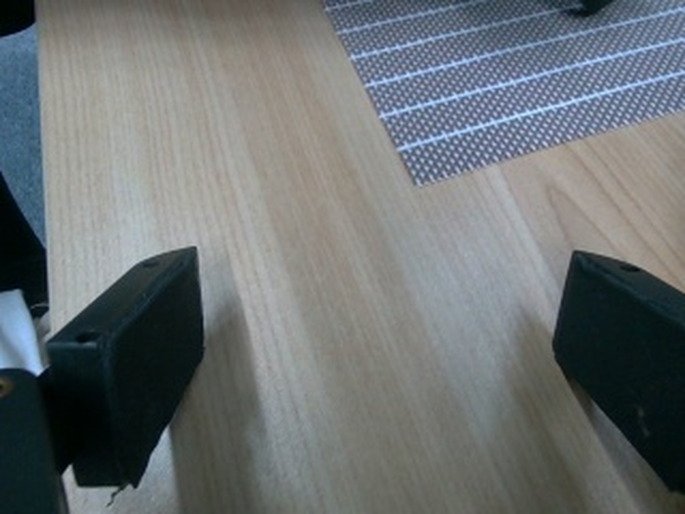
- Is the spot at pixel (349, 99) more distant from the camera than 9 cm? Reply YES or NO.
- YES.
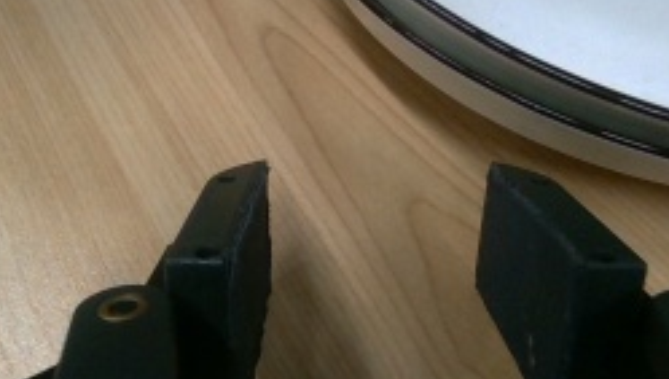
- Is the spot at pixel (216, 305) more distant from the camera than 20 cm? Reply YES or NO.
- NO.
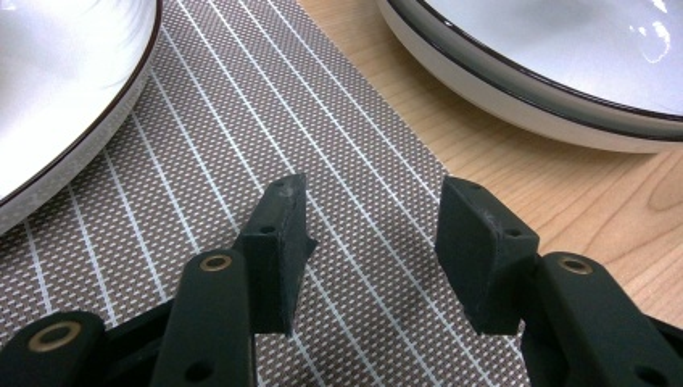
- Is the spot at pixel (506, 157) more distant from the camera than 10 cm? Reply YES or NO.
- YES.
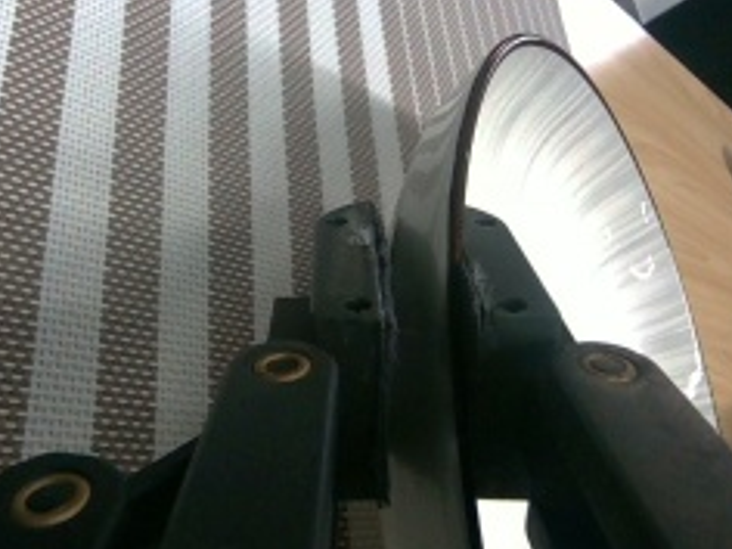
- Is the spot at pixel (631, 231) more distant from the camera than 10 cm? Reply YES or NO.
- YES.
